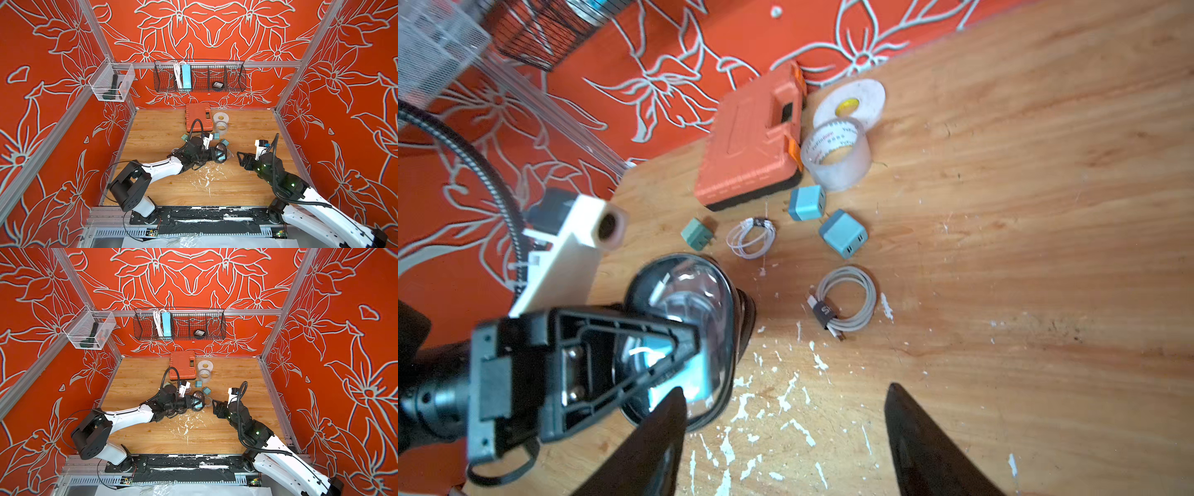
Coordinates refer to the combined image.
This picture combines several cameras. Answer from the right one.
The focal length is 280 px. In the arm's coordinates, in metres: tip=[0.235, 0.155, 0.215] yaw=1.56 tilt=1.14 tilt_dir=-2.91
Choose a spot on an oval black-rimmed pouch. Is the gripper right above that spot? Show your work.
Oval black-rimmed pouch: pixel (690, 296)
Where the gripper would land: (896, 434)
Error right in the image ≈ -0.092 m
Error up in the image ≈ 0.067 m
Image right, in the arm's axes = (cos(yaw), sin(yaw)) = (cos(1.56), sin(1.56)) = (0.011, 1.000)
Image up, in the arm's axes = (-sin(yaw), cos(yaw)) = (-1.000, 0.011)
Move = error right × image right + error up × image up = -0.092 × (0.011, 1.000) + 0.067 × (-1.000, 0.011) = (-0.068, -0.091) m
New position = tip + move = (0.235, 0.155) + (-0.068, -0.091) = (0.167, 0.064) m
Length of the move = √((-0.068)² + (-0.091)²) = 0.114 m
Lined up (within 0.02 m)? 0.114 ≥ 0.02, so no
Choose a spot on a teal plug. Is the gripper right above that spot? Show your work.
Teal plug: pixel (690, 383)
Where the gripper would land: (896, 434)
Error right in the image ≈ -0.090 m
Error up in the image ≈ 0.019 m
Image right, in the arm's axes = (cos(yaw), sin(yaw)) = (cos(1.56), sin(1.56)) = (0.011, 1.000)
Image up, in the arm's axes = (-sin(yaw), cos(yaw)) = (-1.000, 0.011)
Move = error right × image right + error up × image up = -0.090 × (0.011, 1.000) + 0.019 × (-1.000, 0.011) = (-0.020, -0.090) m
New position = tip + move = (0.235, 0.155) + (-0.020, -0.090) = (0.215, 0.065) m
Length of the move = √((-0.020)² + (-0.090)²) = 0.092 m
Lined up (within 0.02 m)? 0.092 ≥ 0.02, so no
